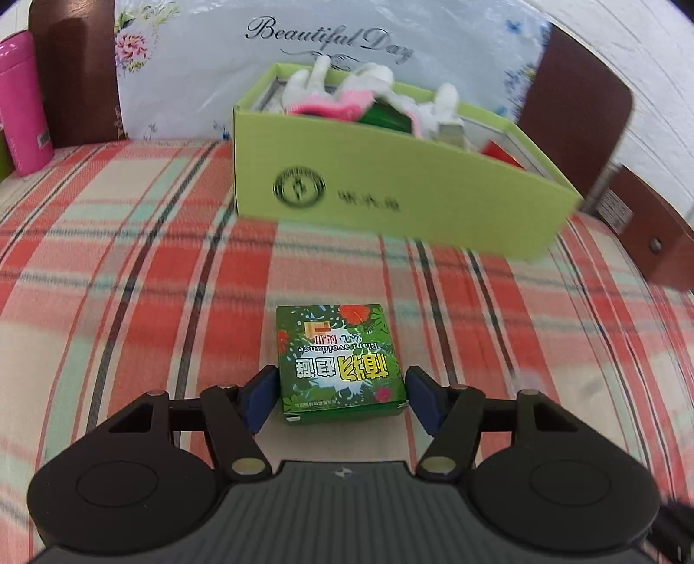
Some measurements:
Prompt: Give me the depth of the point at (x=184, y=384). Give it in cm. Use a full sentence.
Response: Looking through the camera, the point at (x=184, y=384) is about 14.9 centimetres away.

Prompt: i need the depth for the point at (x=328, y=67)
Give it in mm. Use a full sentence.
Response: From the lens, the point at (x=328, y=67) is about 252 millimetres away.

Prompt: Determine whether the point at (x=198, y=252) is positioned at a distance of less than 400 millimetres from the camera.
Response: Yep.

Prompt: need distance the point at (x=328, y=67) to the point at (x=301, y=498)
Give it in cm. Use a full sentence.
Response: The segment joining the point at (x=328, y=67) and the point at (x=301, y=498) has a length of 32.3 centimetres.

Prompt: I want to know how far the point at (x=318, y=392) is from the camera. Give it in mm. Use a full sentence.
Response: The distance between the lens and the point at (x=318, y=392) is 132 millimetres.

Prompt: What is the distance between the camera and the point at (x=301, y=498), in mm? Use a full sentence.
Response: From where the picture was taken, the point at (x=301, y=498) is about 51 millimetres away.

